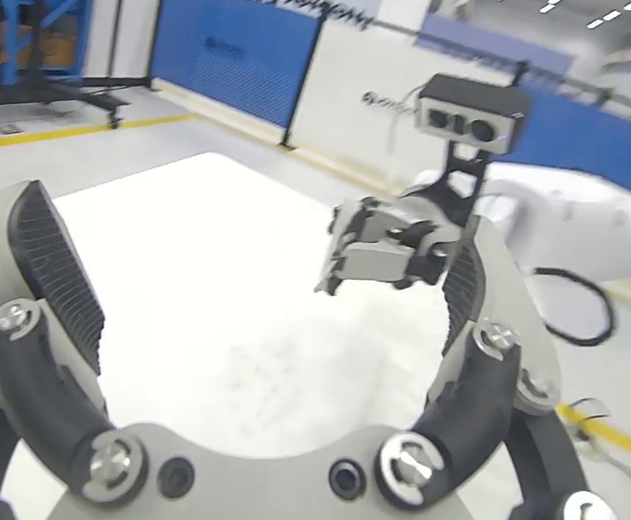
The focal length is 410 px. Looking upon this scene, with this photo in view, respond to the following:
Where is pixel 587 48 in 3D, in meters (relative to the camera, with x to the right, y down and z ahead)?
(4.013, -3.081, 5.870)

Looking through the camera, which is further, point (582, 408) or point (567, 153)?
point (567, 153)

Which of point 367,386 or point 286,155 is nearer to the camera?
point 367,386

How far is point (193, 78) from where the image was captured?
10.849ft

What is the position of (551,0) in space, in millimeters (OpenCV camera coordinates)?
(3473, -3748, 5680)

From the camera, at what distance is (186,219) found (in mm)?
547

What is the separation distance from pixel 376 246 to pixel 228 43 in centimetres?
340.1

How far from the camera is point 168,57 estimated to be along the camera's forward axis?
10.886 feet

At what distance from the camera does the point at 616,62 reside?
19.077ft

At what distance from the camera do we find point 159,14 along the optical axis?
3173 mm

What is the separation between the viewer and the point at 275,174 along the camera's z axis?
2731 millimetres

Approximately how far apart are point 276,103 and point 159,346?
10.155 feet

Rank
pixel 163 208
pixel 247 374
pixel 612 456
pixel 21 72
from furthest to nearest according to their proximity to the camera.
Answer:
pixel 21 72 → pixel 612 456 → pixel 163 208 → pixel 247 374

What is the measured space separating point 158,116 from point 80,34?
848 mm

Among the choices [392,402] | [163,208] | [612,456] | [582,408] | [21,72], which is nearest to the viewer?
[392,402]

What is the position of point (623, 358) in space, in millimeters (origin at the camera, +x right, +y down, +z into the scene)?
(1569, 498, 2276)

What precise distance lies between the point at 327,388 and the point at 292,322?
8.5 centimetres

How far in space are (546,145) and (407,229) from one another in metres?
2.984

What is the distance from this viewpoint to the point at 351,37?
2.782 metres

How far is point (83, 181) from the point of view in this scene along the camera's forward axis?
187.4cm

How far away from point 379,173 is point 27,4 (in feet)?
9.097

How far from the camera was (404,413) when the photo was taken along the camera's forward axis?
0.426m

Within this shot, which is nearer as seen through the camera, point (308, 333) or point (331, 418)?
point (331, 418)
